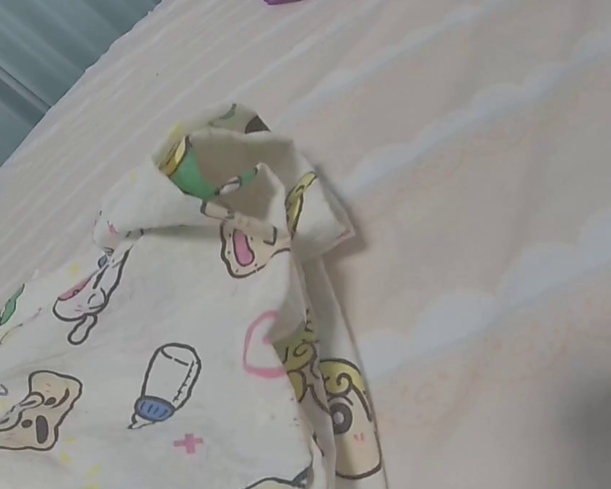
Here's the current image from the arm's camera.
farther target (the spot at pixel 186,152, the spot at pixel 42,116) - The spot at pixel 42,116
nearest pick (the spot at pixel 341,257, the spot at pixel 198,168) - The spot at pixel 198,168
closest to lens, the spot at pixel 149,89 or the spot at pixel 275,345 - The spot at pixel 275,345
